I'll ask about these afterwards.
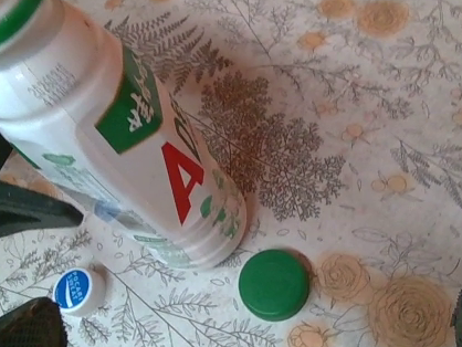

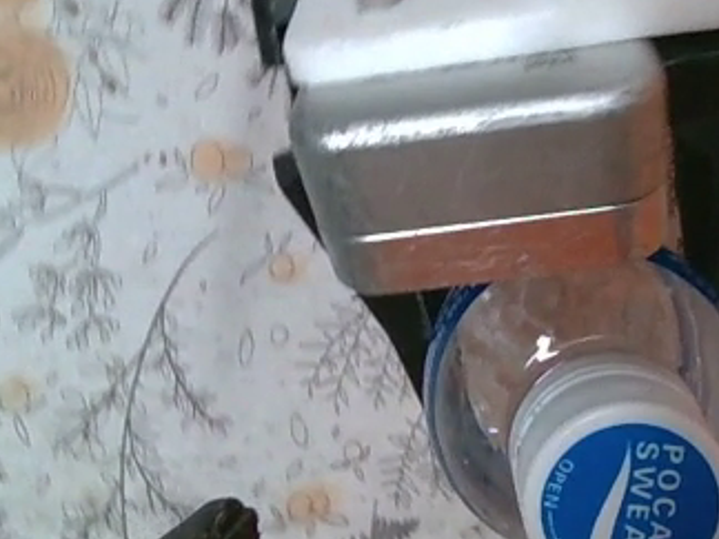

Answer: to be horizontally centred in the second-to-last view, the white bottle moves right.
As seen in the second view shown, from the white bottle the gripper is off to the left.
